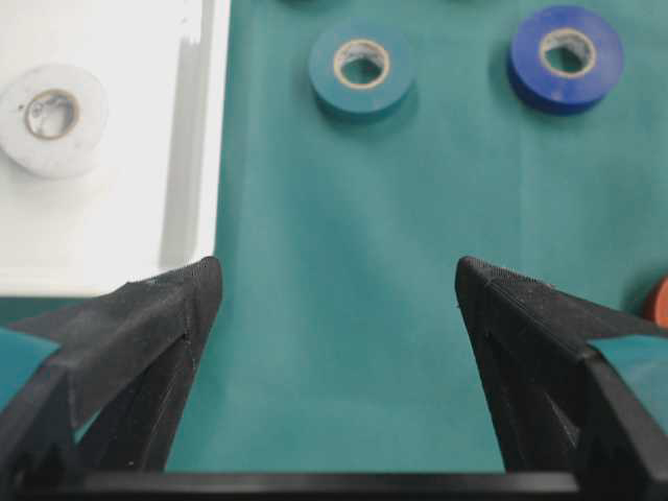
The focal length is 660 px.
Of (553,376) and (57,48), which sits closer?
(553,376)

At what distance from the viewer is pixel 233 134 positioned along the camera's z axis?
1.489ft

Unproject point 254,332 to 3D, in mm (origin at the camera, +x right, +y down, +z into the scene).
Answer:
(-45, 55, 418)

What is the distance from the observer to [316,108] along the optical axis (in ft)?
1.506

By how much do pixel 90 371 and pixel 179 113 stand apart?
15.01 inches

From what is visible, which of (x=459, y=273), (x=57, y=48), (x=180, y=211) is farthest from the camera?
(x=57, y=48)

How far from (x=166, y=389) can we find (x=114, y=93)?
0.372m

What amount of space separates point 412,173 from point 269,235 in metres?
0.104

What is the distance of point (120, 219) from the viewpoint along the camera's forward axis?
439 millimetres

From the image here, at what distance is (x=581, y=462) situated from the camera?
0.095m

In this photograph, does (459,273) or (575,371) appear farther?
(459,273)

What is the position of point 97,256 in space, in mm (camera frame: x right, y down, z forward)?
(-149, 7, 433)

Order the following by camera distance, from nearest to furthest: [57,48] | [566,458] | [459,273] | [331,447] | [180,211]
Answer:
1. [566,458]
2. [459,273]
3. [331,447]
4. [180,211]
5. [57,48]

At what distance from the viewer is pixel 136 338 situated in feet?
0.380

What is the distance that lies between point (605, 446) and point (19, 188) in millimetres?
436

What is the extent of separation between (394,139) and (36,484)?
389mm

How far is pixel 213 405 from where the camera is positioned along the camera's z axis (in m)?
0.406

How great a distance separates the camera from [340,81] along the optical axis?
447 mm

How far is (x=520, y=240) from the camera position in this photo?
431 mm

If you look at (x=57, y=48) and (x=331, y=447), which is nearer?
(x=331, y=447)

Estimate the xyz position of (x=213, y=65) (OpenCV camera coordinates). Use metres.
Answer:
(-0.072, -0.116, 0.428)

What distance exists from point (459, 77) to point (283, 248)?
173 mm

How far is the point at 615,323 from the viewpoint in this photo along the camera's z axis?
0.363ft
